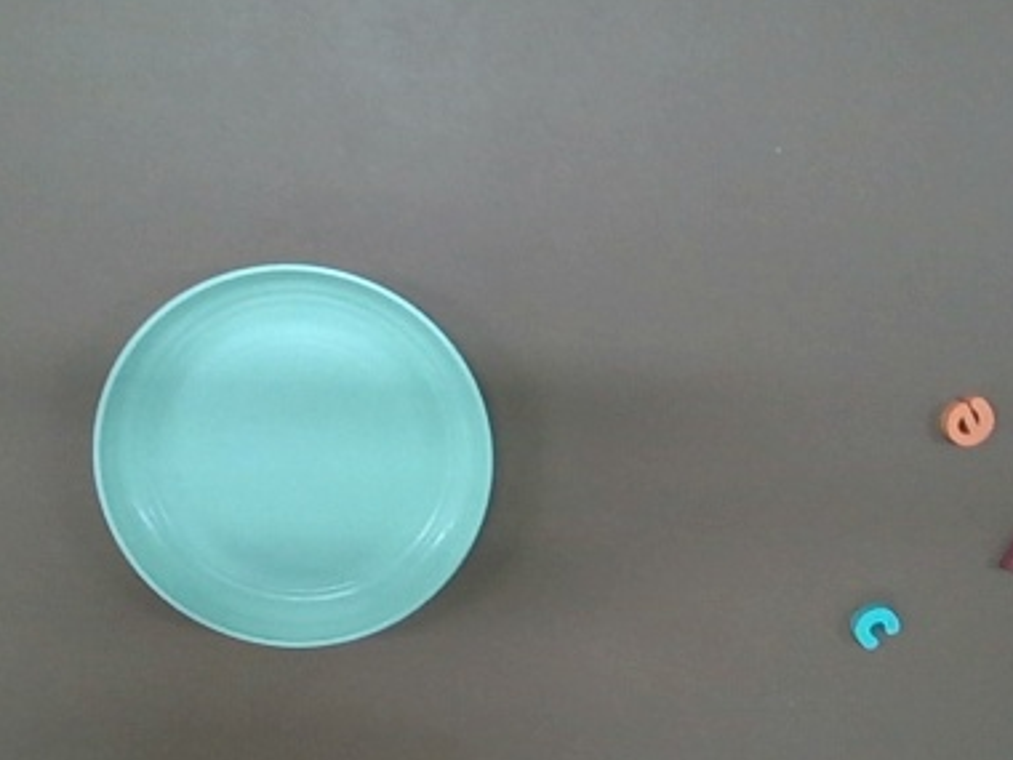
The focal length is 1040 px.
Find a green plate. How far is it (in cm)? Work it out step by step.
Pixel: (291, 433)
Endpoints: (94, 456), (491, 456)
Span in pixels = 491 − 94 = 397 px
True span ≈ 19.6 cm
Distance = focal length × true span / span in pixels = 1040 × 19.6 / 397 = 51.3 cm
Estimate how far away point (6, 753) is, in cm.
57.2
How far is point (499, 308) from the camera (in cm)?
52.3
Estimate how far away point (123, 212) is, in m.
0.504
